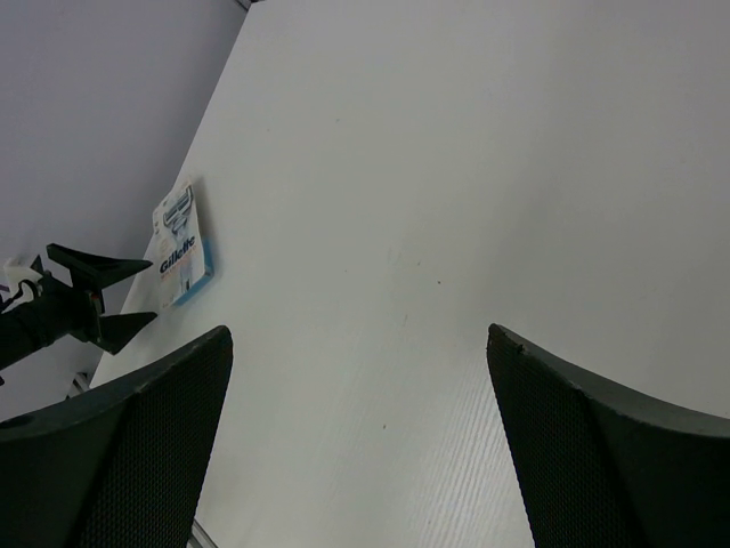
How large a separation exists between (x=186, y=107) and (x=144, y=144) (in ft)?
0.329

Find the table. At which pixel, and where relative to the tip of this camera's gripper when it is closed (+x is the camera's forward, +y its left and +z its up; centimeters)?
[359, 434], offset (25.9, 0.1, -12.5)

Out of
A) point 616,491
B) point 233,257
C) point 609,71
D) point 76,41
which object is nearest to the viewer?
point 616,491

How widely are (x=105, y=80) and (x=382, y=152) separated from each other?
0.492m

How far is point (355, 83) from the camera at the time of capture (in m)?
0.544

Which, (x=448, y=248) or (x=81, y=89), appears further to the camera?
(x=81, y=89)

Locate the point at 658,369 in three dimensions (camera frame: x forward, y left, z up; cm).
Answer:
(29.0, -19.5, -6.2)

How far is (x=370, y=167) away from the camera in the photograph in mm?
491

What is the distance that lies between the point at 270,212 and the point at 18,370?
1.655 feet

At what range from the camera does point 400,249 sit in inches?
17.23

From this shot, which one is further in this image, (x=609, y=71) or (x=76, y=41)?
(x=76, y=41)

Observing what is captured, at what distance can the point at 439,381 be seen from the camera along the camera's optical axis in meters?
0.377

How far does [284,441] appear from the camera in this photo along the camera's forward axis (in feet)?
1.502

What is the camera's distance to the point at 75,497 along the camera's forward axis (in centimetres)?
6.9

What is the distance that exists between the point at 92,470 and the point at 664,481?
88 millimetres

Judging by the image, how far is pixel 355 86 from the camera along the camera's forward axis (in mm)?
543

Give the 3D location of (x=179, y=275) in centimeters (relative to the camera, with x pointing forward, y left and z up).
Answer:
(61.9, 25.5, -0.1)

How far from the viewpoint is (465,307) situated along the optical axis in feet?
1.251
